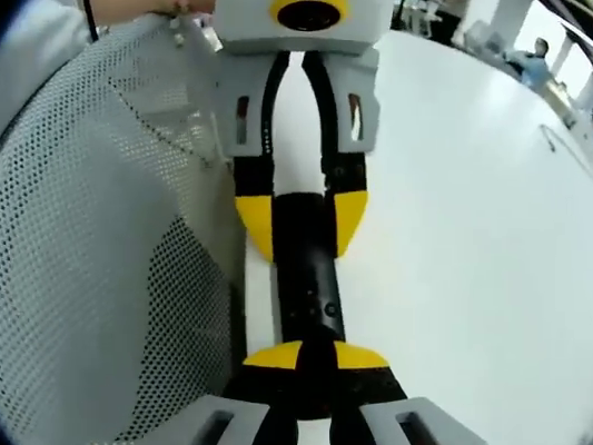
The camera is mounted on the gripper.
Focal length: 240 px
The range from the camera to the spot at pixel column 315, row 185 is one hundred ninety millimetres.
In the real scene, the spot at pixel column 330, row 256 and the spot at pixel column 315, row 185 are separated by sixty-five millimetres, point to point.
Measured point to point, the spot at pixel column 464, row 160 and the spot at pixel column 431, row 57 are three hundred ninety-three millimetres apart.
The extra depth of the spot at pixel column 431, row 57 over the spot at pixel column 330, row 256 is two hundred thirty-nine millimetres.
